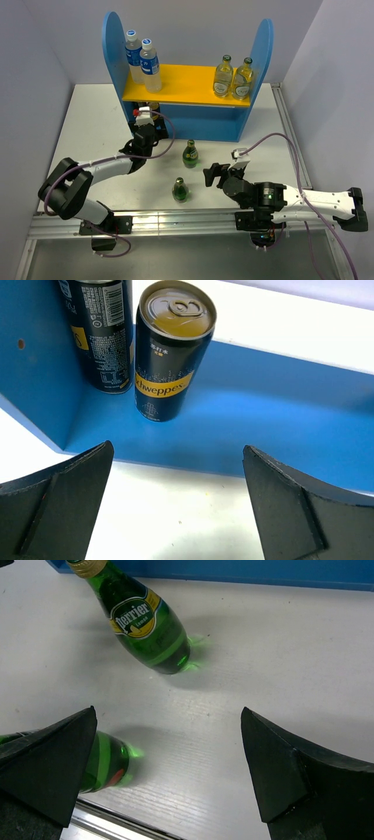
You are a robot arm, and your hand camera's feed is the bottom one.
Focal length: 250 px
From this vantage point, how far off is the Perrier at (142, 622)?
~23.0 cm
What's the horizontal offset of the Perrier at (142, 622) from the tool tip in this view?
left 2.7 cm
